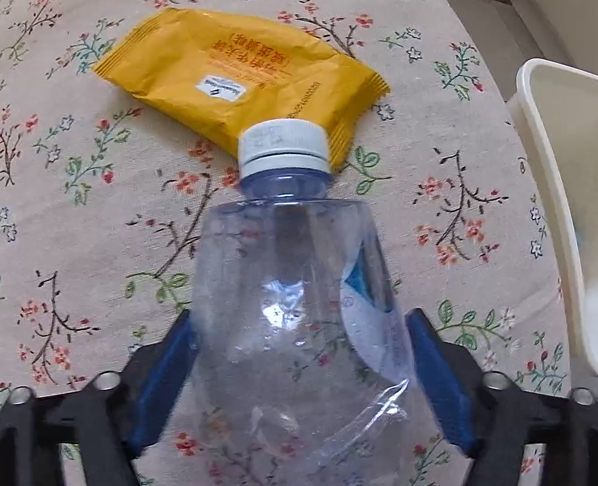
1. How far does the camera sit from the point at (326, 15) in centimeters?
15.7
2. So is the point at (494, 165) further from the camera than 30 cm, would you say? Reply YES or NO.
NO
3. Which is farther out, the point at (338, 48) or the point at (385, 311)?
point at (338, 48)
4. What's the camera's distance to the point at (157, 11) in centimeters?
15.0
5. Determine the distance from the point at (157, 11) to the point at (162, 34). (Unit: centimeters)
3.8
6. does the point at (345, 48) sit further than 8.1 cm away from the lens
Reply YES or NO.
YES
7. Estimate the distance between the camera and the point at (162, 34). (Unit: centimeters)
13.5
